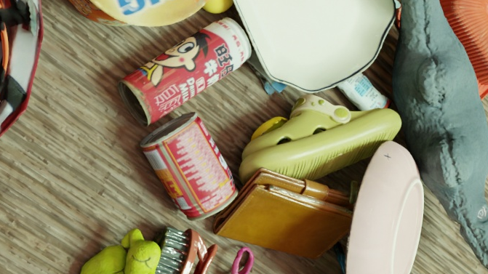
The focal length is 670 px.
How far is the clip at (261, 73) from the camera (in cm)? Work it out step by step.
Edge pixels: (248, 58), (280, 93)
True size parallel to the image plane ≈ 5.1 cm
Size in pixels = √((280 - 248)² + (93 - 58)²) = 47 px
Depth = focal length · true size / size in pixels = 670 · 5.1 / 47 = 72.7 cm
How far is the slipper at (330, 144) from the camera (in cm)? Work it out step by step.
Edge pixels: (250, 140), (397, 133)
True size parallel to the image plane ≈ 15.9 cm
Size in pixels = √((397 - 250)² + (140 - 133)²) = 147 px
Depth = focal length · true size / size in pixels = 670 · 15.9 / 147 = 72.5 cm
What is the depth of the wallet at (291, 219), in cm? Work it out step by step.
Edge pixels: (229, 204), (347, 234)
True size parallel to the image plane ≈ 12.8 cm
Size in pixels = √((347 - 229)² + (234 - 204)²) = 122 px
Depth = focal length · true size / size in pixels = 670 · 12.8 / 122 = 70.3 cm
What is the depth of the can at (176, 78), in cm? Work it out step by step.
Edge pixels: (128, 106), (245, 32)
True size parallel to the image plane ≈ 13.9 cm
Size in pixels = √((245 - 128)² + (106 - 32)²) = 138 px
Depth = focal length · true size / size in pixels = 670 · 13.9 / 138 = 67.5 cm
